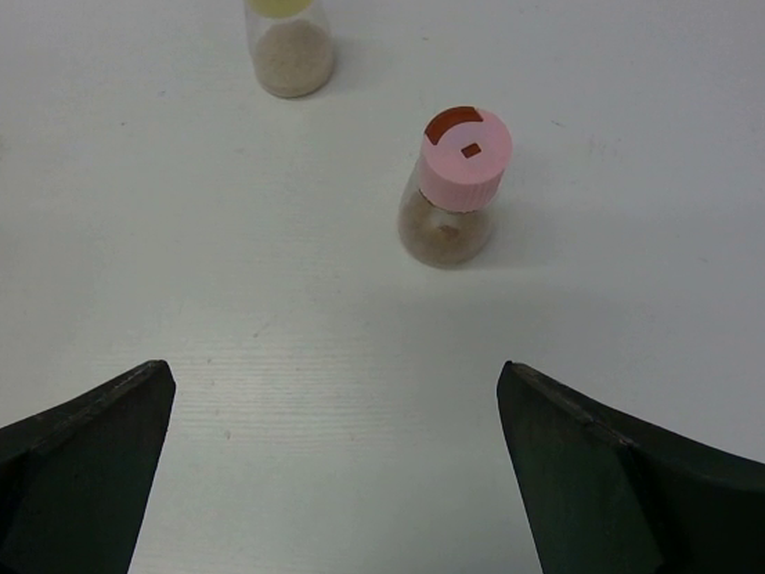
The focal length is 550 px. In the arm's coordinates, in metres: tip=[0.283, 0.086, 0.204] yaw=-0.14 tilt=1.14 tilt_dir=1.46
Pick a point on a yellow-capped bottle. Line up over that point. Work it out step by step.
Yellow-capped bottle: pixel (288, 29)
Where the gripper would land: (356, 420)
Gap right in the image ≈ -0.039 m
Gap up in the image ≈ 0.245 m
Image right, in the arm's axes = (cos(yaw), sin(yaw)) = (cos(-0.14), sin(-0.14)) = (0.990, -0.140)
Image up, in the arm's axes = (-sin(yaw), cos(yaw)) = (0.140, 0.990)
Move = gap right · image right + gap up · image up = -0.039 · (0.990, -0.140) + 0.245 · (0.140, 0.990) = (-0.004, 0.248) m
New position = tip + move = (0.283, 0.086) + (-0.004, 0.248) = (0.279, 0.334) m
Distance to move = √((-0.004)² + 0.248²) = 0.248 m
Lined up to begin with (within 0.02 m)? 0.248 ≥ 0.02, so no
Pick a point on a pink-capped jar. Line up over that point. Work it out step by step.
Pink-capped jar: pixel (444, 221)
Where the gripper would land: (356, 420)
Gap right in the image ≈ 0.056 m
Gap up in the image ≈ 0.108 m
Image right, in the arm's axes = (cos(yaw), sin(yaw)) = (cos(-0.14), sin(-0.14)) = (0.990, -0.140)
Image up, in the arm's axes = (-sin(yaw), cos(yaw)) = (0.140, 0.990)
Move = gap right · image right + gap up · image up = 0.056 · (0.990, -0.140) + 0.108 · (0.140, 0.990) = (0.071, 0.099) m
New position = tip + move = (0.283, 0.086) + (0.071, 0.099) = (0.354, 0.185) m
Distance to move = √(0.071² + 0.099²) = 0.122 m
Lined up to begin with (within 0.02 m)? 0.122 ≥ 0.02, so no
